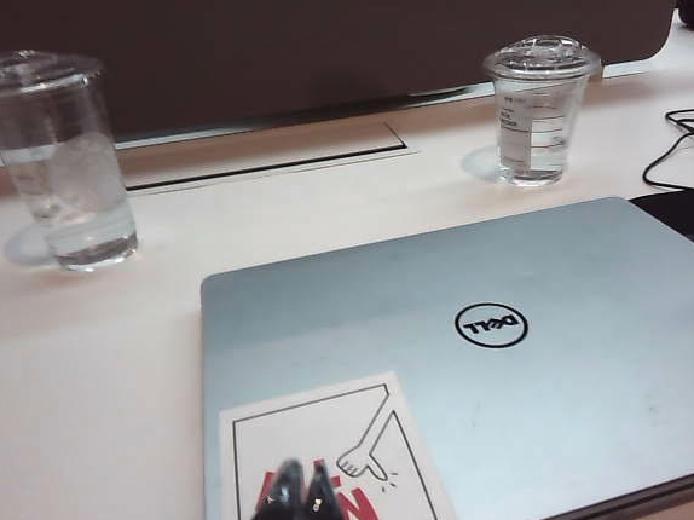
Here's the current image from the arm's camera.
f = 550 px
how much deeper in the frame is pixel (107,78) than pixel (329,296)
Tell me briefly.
About 28.8 centimetres.
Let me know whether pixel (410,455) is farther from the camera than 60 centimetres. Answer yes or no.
No.
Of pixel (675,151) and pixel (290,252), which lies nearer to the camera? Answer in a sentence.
It looks like pixel (290,252) is nearer.
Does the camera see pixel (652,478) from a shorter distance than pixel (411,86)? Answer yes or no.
Yes.
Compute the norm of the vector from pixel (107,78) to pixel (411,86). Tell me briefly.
Straight line: 36.7 centimetres.
